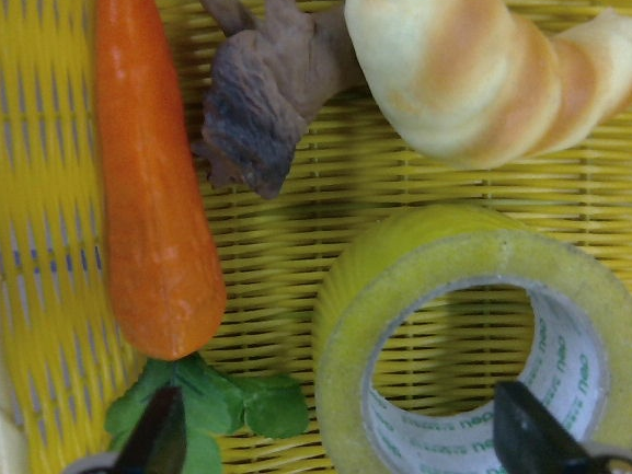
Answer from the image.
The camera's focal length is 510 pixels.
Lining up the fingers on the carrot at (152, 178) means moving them 6 cm to the left and 7 cm up.
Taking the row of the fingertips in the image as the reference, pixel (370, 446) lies below it.
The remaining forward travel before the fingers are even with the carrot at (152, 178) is 2 cm.
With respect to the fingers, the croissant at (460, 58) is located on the right.
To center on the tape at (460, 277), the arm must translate right.
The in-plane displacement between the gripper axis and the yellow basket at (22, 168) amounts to 10 cm to the left and 7 cm up.
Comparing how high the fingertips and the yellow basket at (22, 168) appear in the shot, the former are lower.
